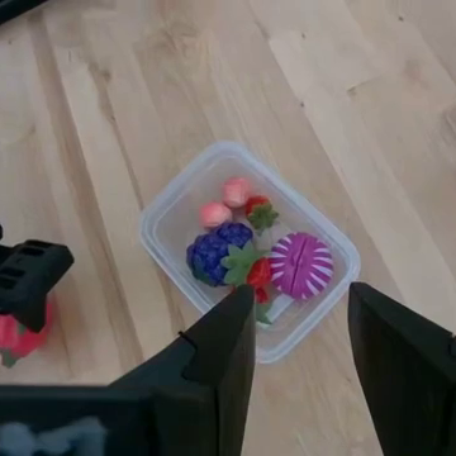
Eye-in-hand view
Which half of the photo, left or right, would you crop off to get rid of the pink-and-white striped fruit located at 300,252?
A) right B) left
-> A) right
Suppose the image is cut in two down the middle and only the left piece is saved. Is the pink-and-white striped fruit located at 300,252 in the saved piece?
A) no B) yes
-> A) no
